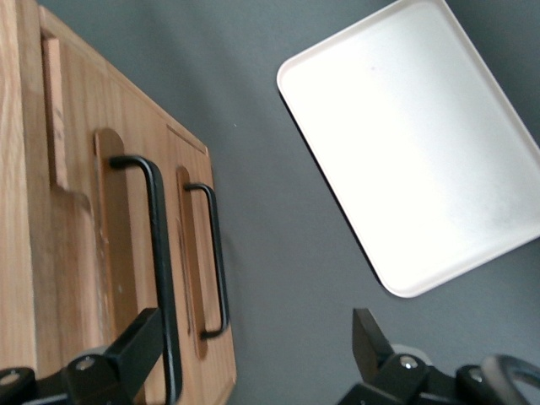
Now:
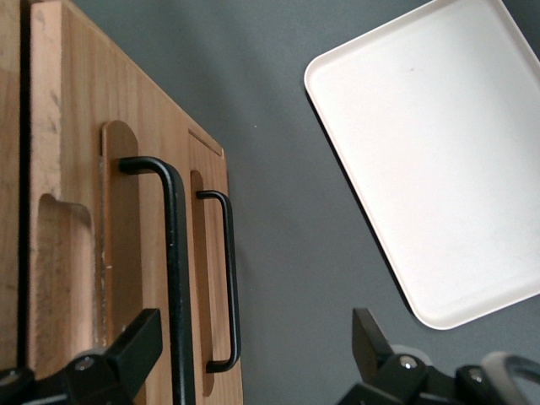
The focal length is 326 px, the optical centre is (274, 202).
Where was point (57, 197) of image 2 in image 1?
[65, 188]
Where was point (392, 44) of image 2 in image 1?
[354, 44]
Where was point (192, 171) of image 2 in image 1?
[179, 168]
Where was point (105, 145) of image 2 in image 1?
[99, 147]
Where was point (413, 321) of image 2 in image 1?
[382, 291]
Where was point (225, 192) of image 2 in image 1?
[210, 185]
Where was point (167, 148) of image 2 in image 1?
[152, 148]
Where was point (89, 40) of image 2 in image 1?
[81, 65]
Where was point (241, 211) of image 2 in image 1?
[226, 202]
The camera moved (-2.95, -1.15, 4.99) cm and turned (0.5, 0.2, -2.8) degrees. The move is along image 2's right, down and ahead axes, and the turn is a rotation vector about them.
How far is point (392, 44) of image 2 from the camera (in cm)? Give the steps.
Same point in image 1: (354, 44)
Lens distortion: small
With the camera's turn undone = (354, 44) rotated by (-0.5, -0.2, 2.8) degrees = (360, 52)
Disparity in x = 360 - 392 = -32 px
Pixels from centre = 360 - 274 = 86 px
Depth = (focal length * move right - pixels from centre * move ahead) / disparity = (326 * (-2.95) - 86 * 4.99) / (-32) = (-961.7 - 429.14) / (-32) = -1390.84 / (-32) = 43.5 cm
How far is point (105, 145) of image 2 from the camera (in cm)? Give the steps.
Same point in image 1: (99, 147)
Lens distortion: small
With the camera's turn undone = (99, 147) rotated by (-0.5, -0.2, 2.8) degrees = (101, 141)
Disparity in x = 101 - 105 = -4 px, too small to triangulate
Depth by eye ≈ 18.0 cm
